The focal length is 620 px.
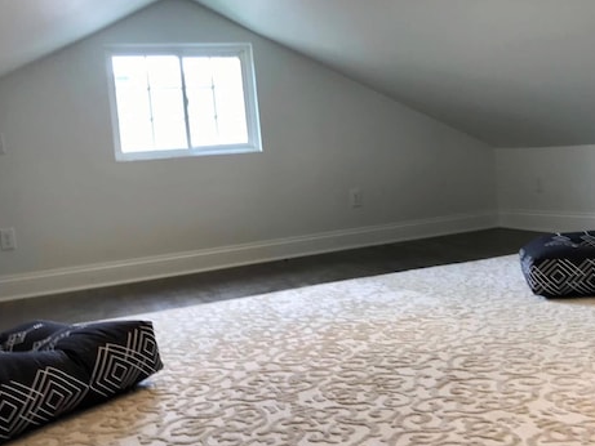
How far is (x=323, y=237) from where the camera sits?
5.18 meters

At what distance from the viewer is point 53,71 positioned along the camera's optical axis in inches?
172

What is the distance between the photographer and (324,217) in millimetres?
5183

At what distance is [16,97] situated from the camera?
4293 millimetres

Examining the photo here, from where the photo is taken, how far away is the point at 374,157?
5346mm

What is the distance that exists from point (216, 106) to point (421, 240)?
207 centimetres

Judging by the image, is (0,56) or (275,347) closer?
(275,347)

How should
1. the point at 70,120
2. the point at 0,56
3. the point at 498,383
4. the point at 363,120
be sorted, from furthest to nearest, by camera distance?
1. the point at 363,120
2. the point at 70,120
3. the point at 0,56
4. the point at 498,383

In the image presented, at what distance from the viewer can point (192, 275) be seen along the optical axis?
459 centimetres

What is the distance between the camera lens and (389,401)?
1.94 meters

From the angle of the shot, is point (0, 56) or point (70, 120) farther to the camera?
point (70, 120)

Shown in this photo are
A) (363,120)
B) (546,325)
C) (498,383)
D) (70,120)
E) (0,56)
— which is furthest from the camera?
(363,120)

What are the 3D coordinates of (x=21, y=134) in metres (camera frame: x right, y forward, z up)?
(-1.89, 4.32, 0.61)

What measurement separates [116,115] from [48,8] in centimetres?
143

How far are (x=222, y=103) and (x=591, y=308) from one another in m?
3.23

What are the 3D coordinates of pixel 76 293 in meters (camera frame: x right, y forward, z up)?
(-1.49, 4.29, -0.47)

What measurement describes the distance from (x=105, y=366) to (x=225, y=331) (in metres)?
0.85

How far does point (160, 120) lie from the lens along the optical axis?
15.7ft

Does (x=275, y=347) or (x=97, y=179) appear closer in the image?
(x=275, y=347)

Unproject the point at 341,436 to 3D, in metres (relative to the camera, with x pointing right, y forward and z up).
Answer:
(0.12, 1.72, -0.59)

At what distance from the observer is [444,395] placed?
6.37ft

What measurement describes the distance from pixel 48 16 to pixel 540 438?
10.2 feet

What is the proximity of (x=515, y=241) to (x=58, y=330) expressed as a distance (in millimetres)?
3593
